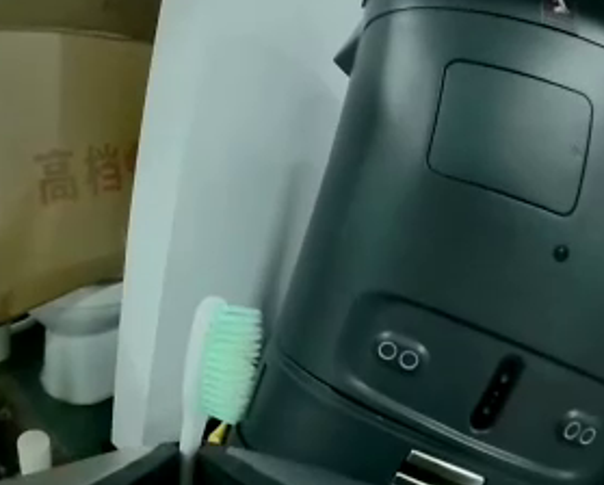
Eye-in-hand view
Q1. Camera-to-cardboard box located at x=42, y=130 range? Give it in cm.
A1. The cardboard box located at x=42, y=130 has a depth from the camera of 39.2 centimeters.

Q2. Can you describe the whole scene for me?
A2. A gripper at the bottom of the view is by a white-handled brush with pale green bristles. To the right is a large, dark, rounded machine with a square panel and pairs of small rings on its front. Behind them are a pale upright panel and, on the left, a brown cardboard box with reddish Chinese characters.

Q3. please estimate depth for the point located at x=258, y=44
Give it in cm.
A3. The z-distance from the camera to the point located at x=258, y=44 is 47.1 centimeters.

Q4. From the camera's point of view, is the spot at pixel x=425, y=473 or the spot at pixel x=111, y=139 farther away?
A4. Of the spot at pixel x=111, y=139 and the spot at pixel x=425, y=473, the more remote from the camera is the spot at pixel x=111, y=139.

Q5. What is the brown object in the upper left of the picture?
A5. It is a cardboard box with reddish Chinese characters printed on it.

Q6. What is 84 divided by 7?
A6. 84 divided by 7 is 12.

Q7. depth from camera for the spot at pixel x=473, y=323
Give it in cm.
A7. The image puts the spot at pixel x=473, y=323 at a depth of 34.1 centimeters.

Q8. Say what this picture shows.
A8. It shows a close view of a pale green-bristled brush at a gripper, next to a large dark machine, with a cardboard box in the background.

